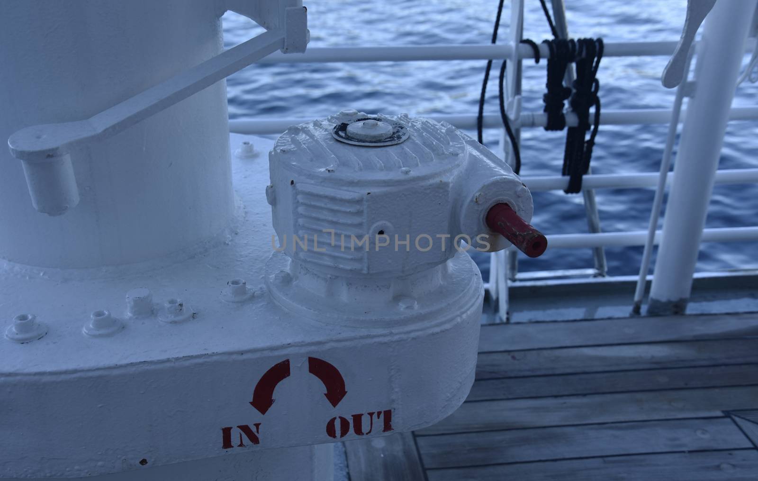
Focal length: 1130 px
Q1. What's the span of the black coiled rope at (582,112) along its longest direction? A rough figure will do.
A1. 0.6m

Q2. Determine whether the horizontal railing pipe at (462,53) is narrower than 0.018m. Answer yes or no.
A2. no

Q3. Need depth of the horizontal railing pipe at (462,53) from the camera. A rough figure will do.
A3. 4.2m

